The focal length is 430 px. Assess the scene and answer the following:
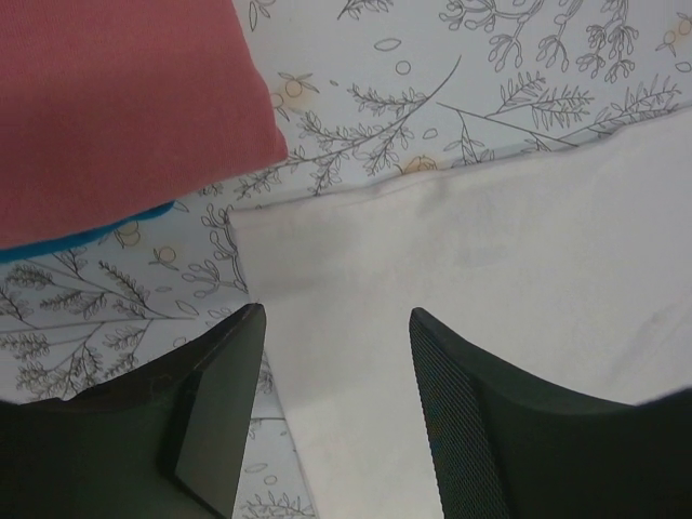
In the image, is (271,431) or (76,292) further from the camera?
(271,431)

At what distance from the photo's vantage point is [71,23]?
0.381 ft

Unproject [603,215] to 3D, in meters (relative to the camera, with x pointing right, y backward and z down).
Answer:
(0.138, -0.217, -0.025)

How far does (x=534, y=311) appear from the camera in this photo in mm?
225

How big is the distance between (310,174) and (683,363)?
0.833 feet

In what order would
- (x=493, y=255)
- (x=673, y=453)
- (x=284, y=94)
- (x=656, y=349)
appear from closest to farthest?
1. (x=673, y=453)
2. (x=284, y=94)
3. (x=493, y=255)
4. (x=656, y=349)

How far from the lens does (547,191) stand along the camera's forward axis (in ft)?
0.68

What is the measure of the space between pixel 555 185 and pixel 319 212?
0.12m

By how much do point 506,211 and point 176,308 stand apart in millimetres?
162

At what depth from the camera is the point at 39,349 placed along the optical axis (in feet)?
0.60

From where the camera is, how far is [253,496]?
0.22m

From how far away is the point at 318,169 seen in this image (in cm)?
18.5

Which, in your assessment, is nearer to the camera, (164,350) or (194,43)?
(194,43)

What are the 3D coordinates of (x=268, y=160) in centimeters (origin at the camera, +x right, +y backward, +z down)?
(-2.4, -14.9, -3.6)

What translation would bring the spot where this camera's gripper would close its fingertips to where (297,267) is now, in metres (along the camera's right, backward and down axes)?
(-0.017, -0.045, -0.016)

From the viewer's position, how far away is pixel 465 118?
191mm

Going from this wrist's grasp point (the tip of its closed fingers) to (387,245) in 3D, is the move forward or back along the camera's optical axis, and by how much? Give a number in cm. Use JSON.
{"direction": "forward", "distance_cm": 5.1}

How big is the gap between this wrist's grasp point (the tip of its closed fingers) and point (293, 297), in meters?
0.05

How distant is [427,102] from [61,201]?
146 millimetres

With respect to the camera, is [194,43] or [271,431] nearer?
[194,43]

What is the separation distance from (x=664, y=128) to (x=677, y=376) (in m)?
0.15

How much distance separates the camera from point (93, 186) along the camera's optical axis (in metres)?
0.13

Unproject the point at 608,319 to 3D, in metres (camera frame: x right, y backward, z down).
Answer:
(0.152, -0.235, 0.031)

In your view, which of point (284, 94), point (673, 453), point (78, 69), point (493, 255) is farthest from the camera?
point (493, 255)

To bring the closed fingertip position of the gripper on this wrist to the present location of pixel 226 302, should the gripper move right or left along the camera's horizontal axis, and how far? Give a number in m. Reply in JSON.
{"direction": "left", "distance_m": 0.049}

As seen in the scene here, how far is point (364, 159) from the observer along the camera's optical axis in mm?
187

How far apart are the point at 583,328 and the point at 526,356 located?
3.6 cm
